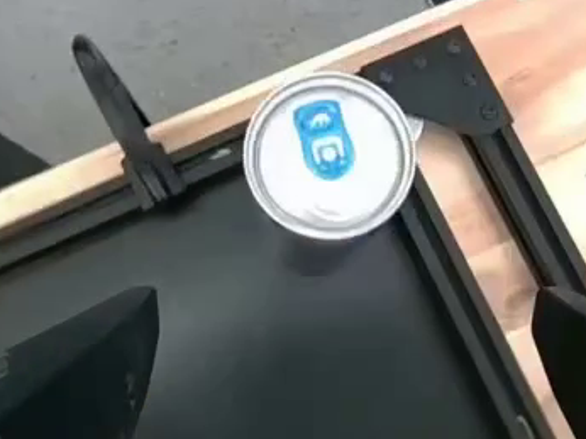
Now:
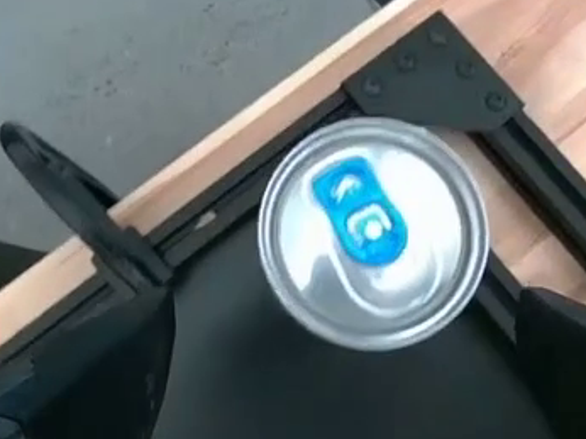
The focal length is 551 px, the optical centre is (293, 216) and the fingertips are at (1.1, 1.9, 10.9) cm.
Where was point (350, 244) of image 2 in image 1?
[310, 160]
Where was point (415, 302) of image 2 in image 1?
[351, 214]
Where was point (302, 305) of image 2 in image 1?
[266, 197]
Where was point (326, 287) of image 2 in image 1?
[286, 186]
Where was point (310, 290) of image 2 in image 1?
[274, 187]
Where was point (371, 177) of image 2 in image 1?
[339, 117]
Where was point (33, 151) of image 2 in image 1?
[97, 64]
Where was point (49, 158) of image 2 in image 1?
[108, 75]
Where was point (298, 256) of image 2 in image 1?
[272, 161]
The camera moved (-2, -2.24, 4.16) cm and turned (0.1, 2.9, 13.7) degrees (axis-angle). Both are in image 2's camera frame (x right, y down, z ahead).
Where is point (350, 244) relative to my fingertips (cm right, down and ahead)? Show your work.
Match in image 1: (310, 160)
Lens distortion: small
Corrected for the turn = (310, 160) rotated by (-0.1, -2.9, -13.7) degrees = (269, 162)
Disparity in y = 162 - 244 = -82 px
Pixels from centre = 162 - 216 = -54 px
Depth = (focal length * move down - pixels from centre * move ahead) / disparity = (551 * (-2.24) - (-54) * 4.16) / (-82) = (-1234.24 - (-224.64)) / (-82) = -1009.6 / (-82) = 12.3 cm
Right of the camera = (x - centre x) * depth / focal length = (350 - 293) * 12.3 / 551 = 1.3 cm
Down from the camera = (y - centre y) * depth / focal length = (244 - 216) * 12.3 / 551 = 0.6 cm
Offset = (right, down, depth) - fingertips = (1.3, 0.6, 12.3) - (1.1, 1.9, 10.9) = (0.2, -1.3, 1.4) cm
Between the fingers? no
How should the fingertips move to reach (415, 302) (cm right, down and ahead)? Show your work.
Match in image 1: (351, 214)
Lens distortion: small
Corrected for the turn = (351, 214) rotated by (-0.1, -2.9, -13.7) degrees = (321, 205)
Disparity in y = 205 - 302 = -97 px
Pixels from centre = 205 - 216 = -11 px
Depth = (focal length * move down - pixels from centre * move ahead) / disparity = (551 * (-2.24) - (-11) * 4.16) / (-97) = (-1234.24 - (-45.76)) / (-97) = -1188.48 / (-97) = 12.3 cm
Right of the camera = (x - centre x) * depth / focal length = (415 - 293) * 12.3 / 551 = 2.7 cm
Down from the camera = (y - centre y) * depth / focal length = (302 - 216) * 12.3 / 551 = 1.9 cm
Offset = (right, down, depth) - fingertips = (2.7, 1.9, 12.3) - (1.1, 1.9, 10.9) = (1.6, 0.0, 1.4) cm
Between the fingers? maybe
